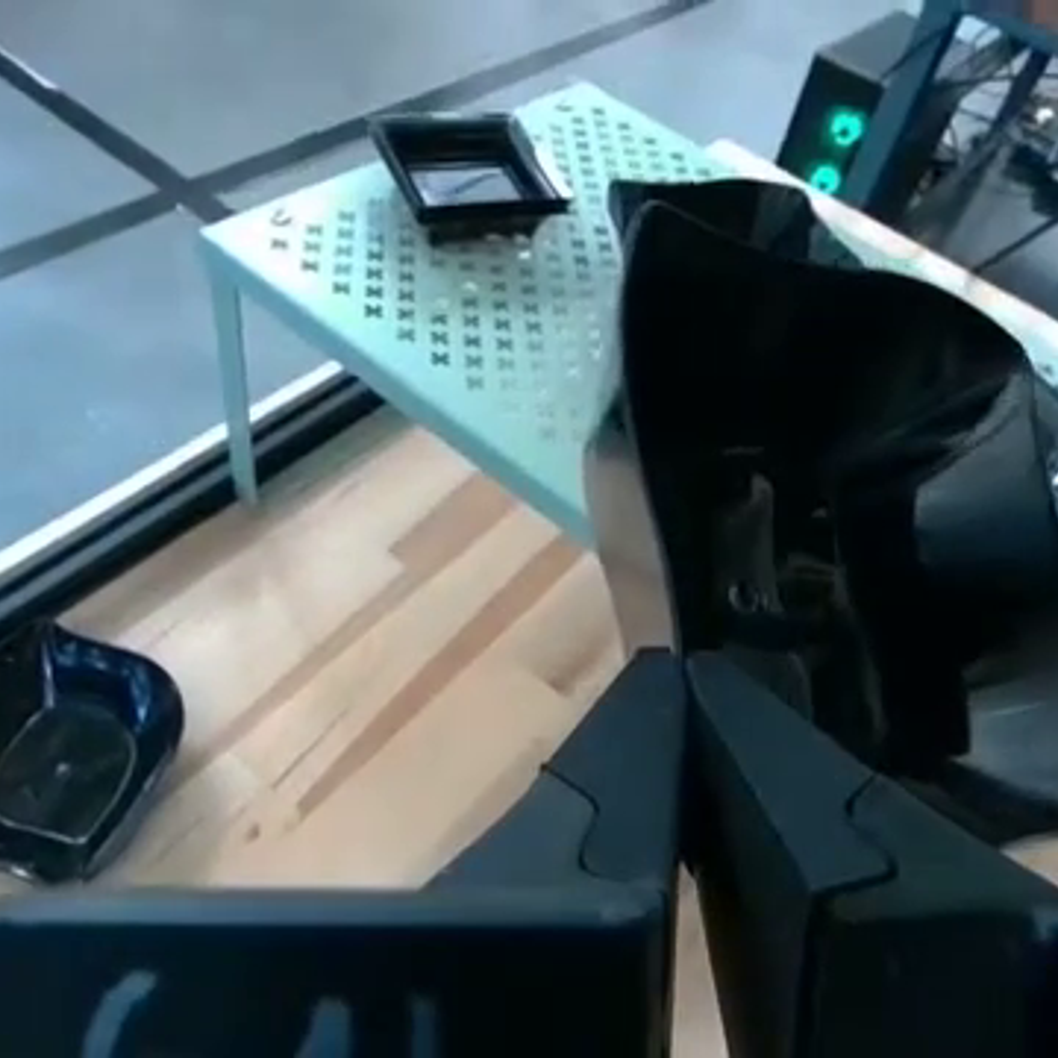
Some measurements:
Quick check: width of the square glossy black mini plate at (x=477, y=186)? About 64 millimetres
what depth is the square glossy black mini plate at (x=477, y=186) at About 375 millimetres
